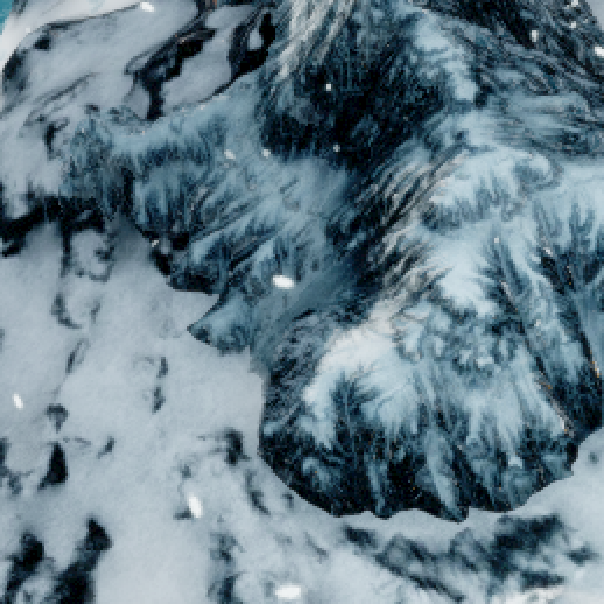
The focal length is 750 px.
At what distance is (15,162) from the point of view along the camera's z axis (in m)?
5.03

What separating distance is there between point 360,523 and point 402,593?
1.23 ft

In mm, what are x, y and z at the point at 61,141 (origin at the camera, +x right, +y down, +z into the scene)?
(-1643, -1087, 4864)

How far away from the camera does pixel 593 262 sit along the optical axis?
10.8 feet

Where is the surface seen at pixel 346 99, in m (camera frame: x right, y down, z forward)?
(0.18, -0.98, 3.81)

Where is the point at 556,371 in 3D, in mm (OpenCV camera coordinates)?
(976, 291, 3271)

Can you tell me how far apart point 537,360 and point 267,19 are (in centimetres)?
247

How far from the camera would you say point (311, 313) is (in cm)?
381

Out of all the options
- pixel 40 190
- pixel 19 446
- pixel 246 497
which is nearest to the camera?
pixel 246 497

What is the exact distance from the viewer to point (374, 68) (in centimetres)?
367

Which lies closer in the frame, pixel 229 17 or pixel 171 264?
pixel 171 264

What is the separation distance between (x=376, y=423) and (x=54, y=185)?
2.75 metres

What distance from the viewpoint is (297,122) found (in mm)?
3975

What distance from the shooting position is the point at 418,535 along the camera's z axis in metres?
3.26

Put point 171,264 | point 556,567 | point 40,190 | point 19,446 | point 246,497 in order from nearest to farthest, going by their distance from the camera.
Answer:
point 556,567 < point 246,497 < point 19,446 < point 171,264 < point 40,190

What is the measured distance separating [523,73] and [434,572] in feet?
7.24

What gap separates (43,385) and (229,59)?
88.4 inches

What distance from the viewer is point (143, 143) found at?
437cm

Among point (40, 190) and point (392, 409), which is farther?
point (40, 190)

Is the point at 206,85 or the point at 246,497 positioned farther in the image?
the point at 206,85

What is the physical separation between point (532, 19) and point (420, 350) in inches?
74.3

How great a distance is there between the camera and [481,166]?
3.31 meters

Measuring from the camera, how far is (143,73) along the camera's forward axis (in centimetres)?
486
